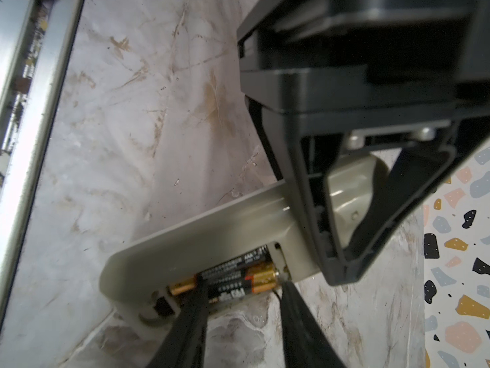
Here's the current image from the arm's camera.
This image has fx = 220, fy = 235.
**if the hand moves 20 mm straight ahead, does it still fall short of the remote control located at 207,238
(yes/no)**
No

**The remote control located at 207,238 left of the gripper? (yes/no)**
Yes

